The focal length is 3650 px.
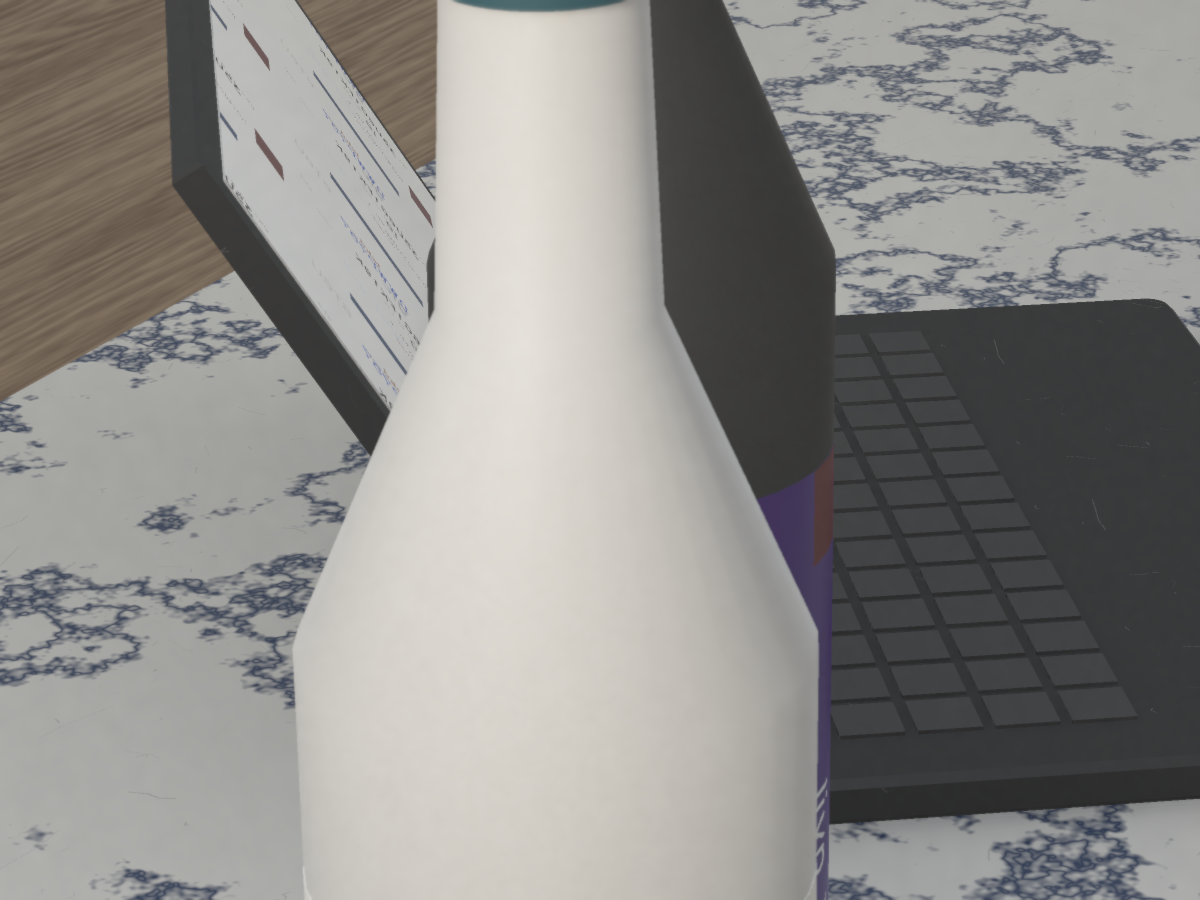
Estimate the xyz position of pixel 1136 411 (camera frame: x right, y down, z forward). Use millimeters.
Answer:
(156, -11, 1064)

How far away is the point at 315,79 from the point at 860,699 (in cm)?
24.9

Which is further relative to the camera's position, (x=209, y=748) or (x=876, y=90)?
(x=876, y=90)

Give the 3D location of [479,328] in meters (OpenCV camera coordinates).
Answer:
(-0.016, -0.016, 0.496)

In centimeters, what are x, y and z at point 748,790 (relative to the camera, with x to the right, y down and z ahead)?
(2.1, 4.7, 50.8)

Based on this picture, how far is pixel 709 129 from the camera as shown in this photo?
647mm

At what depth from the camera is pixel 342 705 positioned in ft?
1.662

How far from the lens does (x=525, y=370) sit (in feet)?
1.621

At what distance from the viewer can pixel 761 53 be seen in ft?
4.734

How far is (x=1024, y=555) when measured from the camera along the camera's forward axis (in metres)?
0.969

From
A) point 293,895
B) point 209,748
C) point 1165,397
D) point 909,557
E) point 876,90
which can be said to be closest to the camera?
point 293,895

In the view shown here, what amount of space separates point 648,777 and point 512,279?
0.230 ft

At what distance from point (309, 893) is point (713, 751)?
2.76 inches

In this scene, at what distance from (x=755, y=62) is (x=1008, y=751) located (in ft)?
1.992

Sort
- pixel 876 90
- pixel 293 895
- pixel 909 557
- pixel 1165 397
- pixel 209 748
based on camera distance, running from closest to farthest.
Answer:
pixel 293 895, pixel 209 748, pixel 909 557, pixel 1165 397, pixel 876 90

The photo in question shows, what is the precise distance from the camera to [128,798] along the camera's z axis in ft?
2.880

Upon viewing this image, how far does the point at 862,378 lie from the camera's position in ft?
3.573

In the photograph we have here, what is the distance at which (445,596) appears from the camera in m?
0.497

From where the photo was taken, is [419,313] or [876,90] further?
[876,90]

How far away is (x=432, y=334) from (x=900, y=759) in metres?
0.383

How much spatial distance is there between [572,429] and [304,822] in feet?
0.254

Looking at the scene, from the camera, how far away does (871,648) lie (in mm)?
921

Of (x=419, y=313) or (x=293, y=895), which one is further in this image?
(x=419, y=313)
